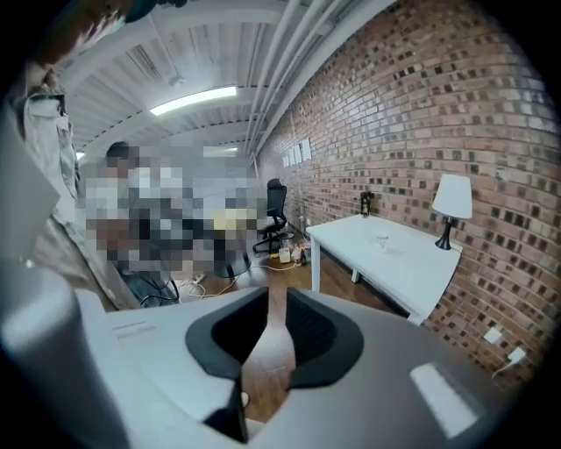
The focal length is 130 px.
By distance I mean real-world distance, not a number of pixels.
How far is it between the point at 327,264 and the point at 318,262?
757 millimetres

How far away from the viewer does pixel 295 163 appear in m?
2.163

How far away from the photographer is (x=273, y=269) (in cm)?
171.9

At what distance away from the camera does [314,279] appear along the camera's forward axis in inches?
41.79

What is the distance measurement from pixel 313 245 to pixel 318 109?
60.11 inches

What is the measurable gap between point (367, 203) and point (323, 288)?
3.090 ft

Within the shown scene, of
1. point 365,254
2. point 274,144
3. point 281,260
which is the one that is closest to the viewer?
point 365,254

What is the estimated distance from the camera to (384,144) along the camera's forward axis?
71.4 cm

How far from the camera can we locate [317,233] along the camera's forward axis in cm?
82.9

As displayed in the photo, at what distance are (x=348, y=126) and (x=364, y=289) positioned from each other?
1573 mm

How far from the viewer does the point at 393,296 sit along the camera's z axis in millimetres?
339

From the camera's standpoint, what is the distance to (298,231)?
2.727m

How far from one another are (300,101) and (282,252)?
7.232 feet

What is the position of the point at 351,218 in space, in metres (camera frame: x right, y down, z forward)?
(0.576, -0.043, 0.993)

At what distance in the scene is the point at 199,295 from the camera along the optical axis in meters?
1.310

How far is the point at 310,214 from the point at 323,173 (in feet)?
2.372

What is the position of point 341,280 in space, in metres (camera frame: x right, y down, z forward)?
(0.680, 0.627, 1.340)

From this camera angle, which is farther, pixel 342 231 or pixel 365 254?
pixel 342 231

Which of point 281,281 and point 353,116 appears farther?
point 281,281

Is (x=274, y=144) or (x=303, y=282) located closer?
(x=303, y=282)

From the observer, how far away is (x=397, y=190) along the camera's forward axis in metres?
0.730

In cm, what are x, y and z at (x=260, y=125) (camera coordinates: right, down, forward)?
(-50.3, -251.6, 292.1)

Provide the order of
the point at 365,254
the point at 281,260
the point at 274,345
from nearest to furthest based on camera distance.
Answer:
1. the point at 365,254
2. the point at 274,345
3. the point at 281,260
